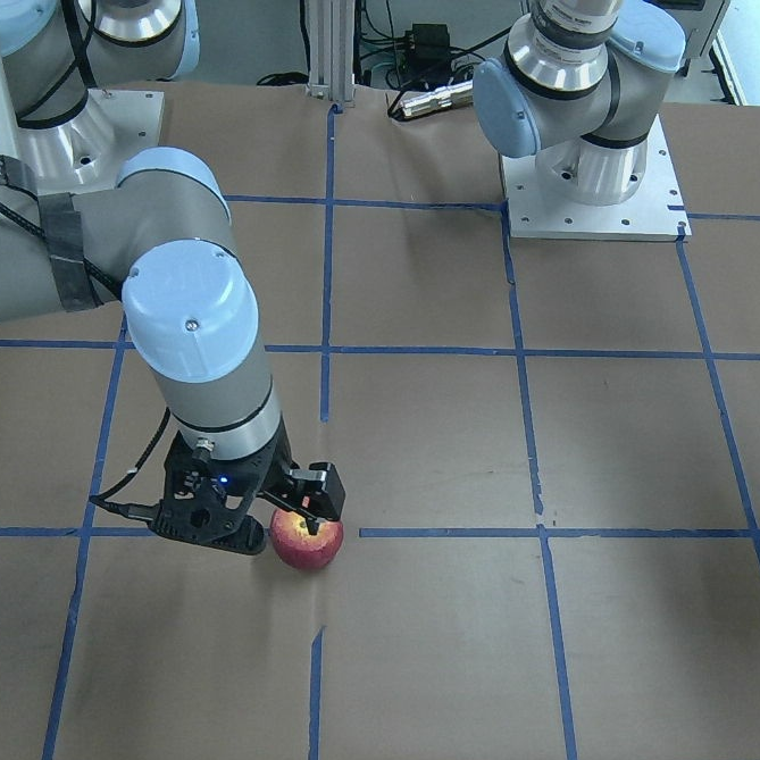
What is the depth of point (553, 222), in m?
1.08
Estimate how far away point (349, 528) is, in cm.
85.7
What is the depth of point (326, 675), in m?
0.78
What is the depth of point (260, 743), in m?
0.74
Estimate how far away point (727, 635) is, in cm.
82.1
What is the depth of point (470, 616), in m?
0.81
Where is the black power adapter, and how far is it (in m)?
(429, 50), 2.229 m
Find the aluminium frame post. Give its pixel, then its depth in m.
(331, 22), 1.086 m
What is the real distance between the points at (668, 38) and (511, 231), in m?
0.29
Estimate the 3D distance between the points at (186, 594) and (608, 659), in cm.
43.3
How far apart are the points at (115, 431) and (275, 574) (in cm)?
25.5
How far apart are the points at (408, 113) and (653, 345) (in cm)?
50.0
